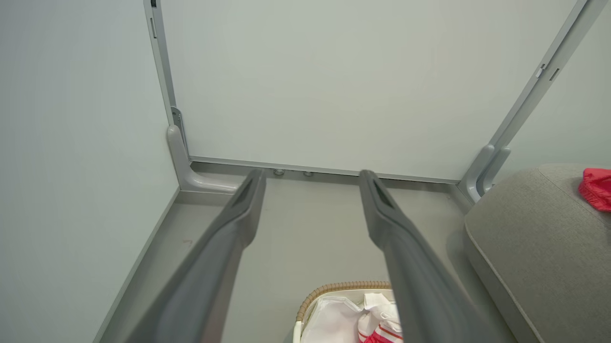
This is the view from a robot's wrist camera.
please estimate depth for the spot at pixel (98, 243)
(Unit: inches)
12.9
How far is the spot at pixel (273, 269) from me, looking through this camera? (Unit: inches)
21.7
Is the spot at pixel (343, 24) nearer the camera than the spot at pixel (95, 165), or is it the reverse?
spot at pixel (95, 165)
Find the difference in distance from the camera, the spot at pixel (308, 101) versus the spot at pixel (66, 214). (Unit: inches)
13.8
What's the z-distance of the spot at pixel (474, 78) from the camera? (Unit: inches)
23.9
